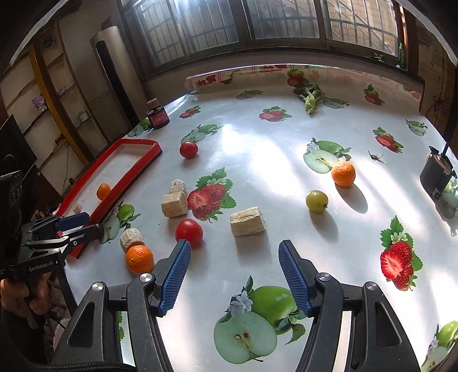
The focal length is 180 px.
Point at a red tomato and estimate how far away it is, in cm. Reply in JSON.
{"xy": [189, 231], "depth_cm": 18.6}
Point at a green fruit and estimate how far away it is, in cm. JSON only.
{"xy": [316, 201], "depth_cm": 18.3}
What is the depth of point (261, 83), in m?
0.516
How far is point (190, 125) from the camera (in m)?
0.423
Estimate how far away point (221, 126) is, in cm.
37.8
